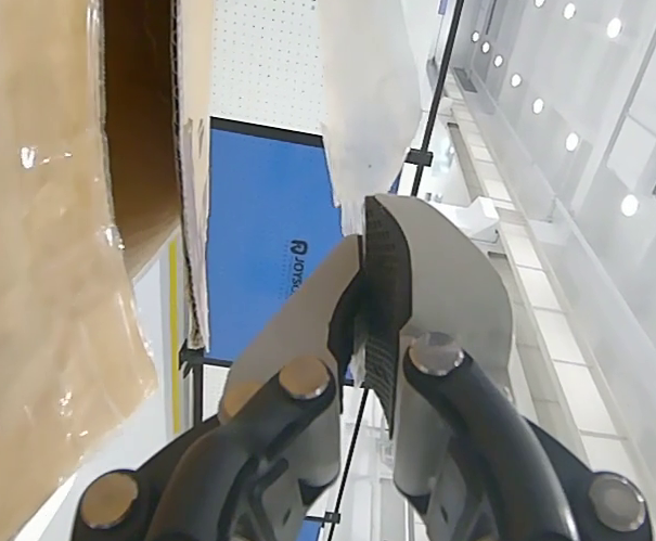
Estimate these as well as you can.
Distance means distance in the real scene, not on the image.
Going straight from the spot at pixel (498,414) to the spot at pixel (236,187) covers 266.0 centimetres.
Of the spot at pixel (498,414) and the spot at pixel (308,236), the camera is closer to the spot at pixel (498,414).
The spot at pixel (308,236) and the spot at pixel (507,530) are 270.0 centimetres apart.
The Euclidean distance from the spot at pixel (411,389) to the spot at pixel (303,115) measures 245.3 centimetres.
